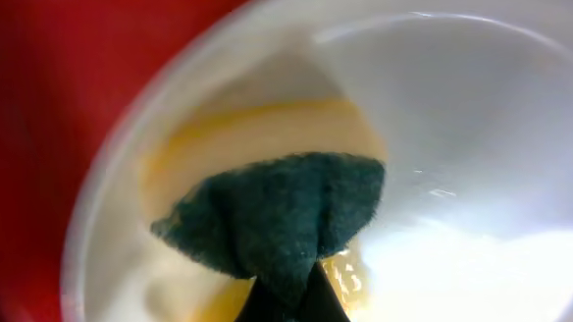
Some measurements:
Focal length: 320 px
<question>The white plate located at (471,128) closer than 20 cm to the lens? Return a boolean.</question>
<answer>True</answer>
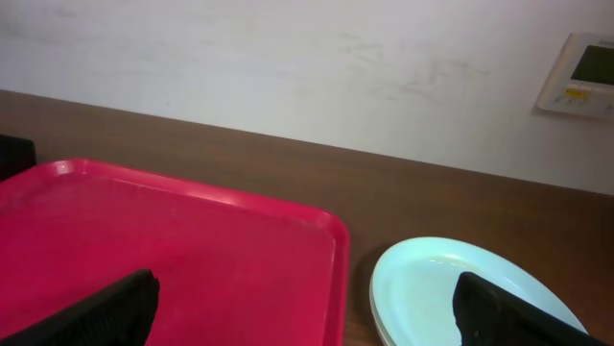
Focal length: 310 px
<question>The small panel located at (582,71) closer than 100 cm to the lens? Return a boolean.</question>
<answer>True</answer>
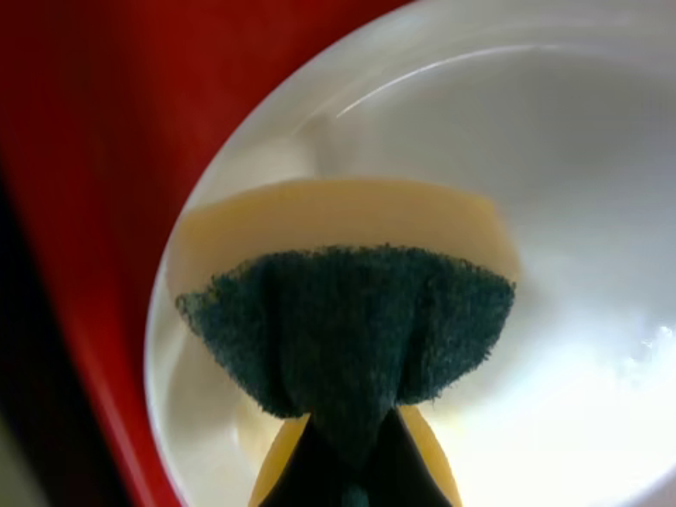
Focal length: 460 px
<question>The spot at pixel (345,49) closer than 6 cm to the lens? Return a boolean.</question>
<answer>False</answer>
